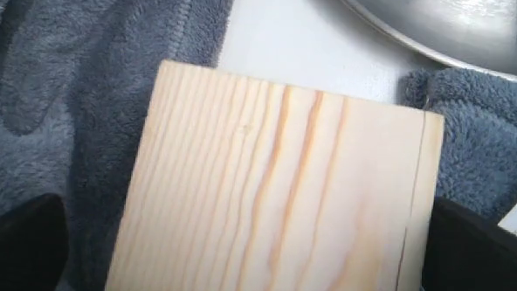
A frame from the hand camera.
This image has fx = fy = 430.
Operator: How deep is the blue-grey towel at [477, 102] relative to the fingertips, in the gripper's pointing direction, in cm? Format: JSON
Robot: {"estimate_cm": 5.3}
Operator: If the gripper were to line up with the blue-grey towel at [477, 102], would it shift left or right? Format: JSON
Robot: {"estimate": "right"}
